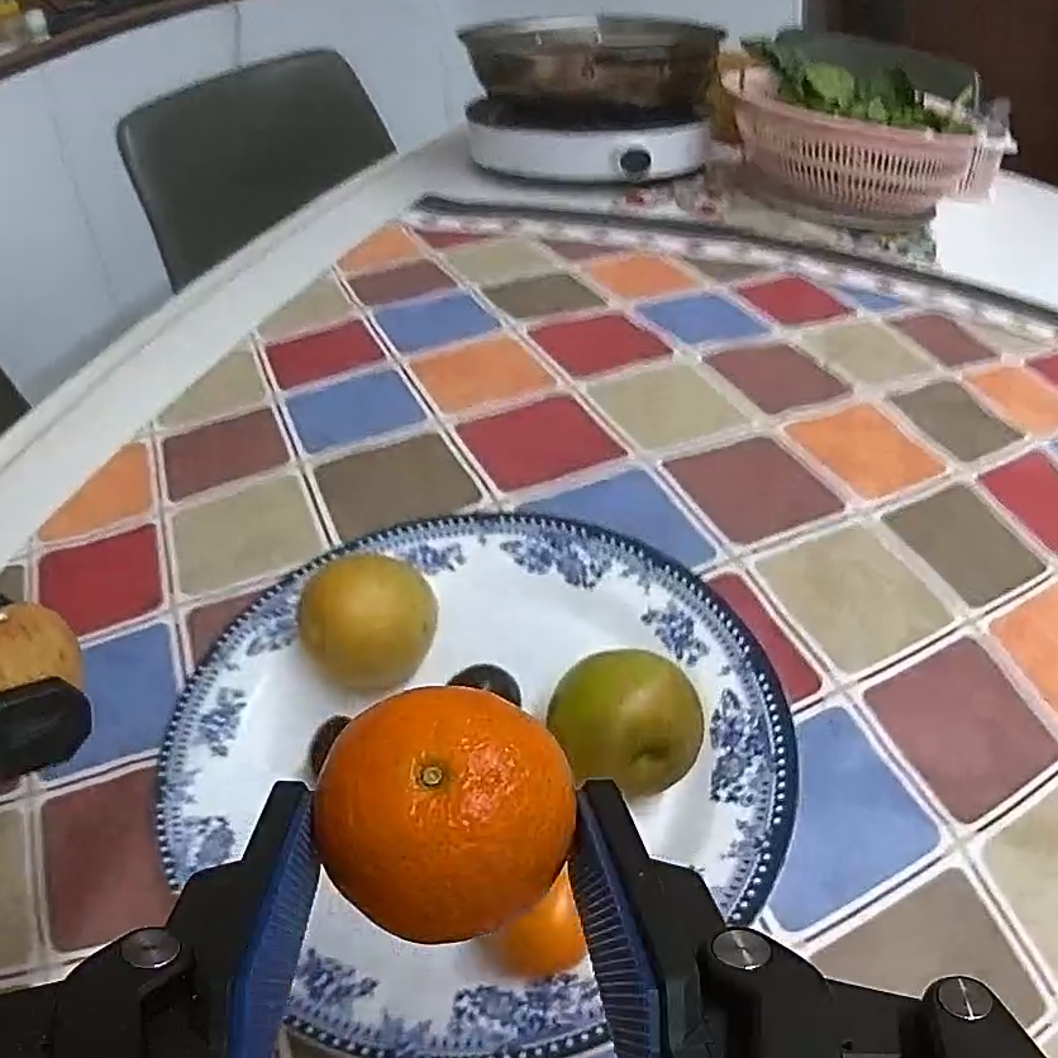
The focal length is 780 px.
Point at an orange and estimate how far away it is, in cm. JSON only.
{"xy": [442, 808], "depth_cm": 10.5}
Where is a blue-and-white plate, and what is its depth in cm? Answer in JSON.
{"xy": [533, 591], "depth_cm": 30.7}
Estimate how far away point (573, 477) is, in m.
0.361
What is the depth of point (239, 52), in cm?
109.0
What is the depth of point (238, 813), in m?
0.253
